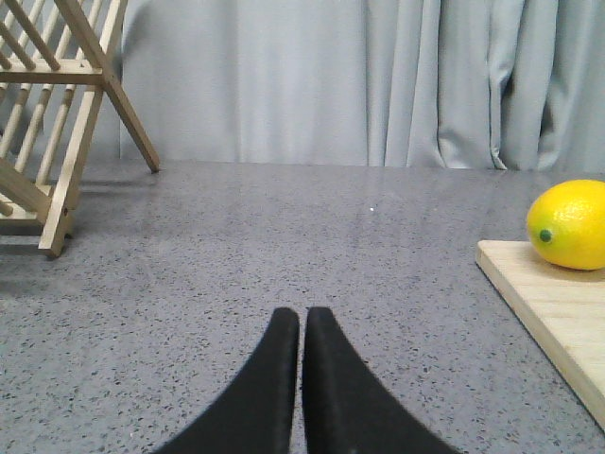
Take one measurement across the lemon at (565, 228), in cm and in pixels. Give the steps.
Actual size ≈ 6.2 cm
Edge pixels: (565, 182), (565, 266)
Size in the image = 266 - 182 = 84 px
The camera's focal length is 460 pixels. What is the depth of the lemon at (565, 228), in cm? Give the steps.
Depth = focal length × actual size / size in the image = 460 × 6.2 / 84 = 34.0 cm
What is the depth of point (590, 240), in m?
0.311
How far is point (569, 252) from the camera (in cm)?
31.7
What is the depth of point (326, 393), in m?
0.077
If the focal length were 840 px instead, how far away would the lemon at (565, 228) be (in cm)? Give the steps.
Depth = focal length × actual size / size in the image = 840 × 6.2 / 84 = 62.0 cm
